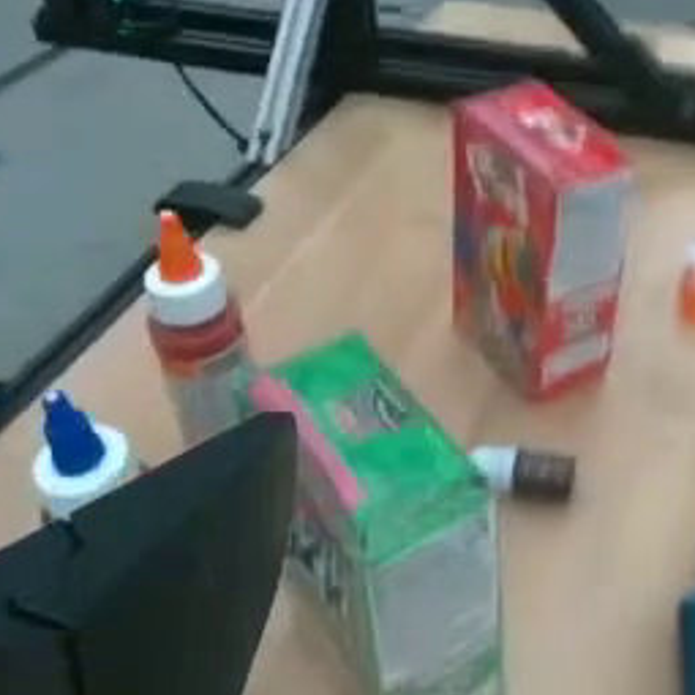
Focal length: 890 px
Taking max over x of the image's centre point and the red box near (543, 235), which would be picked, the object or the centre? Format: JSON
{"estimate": "the object"}
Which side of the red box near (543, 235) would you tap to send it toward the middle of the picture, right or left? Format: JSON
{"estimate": "right"}
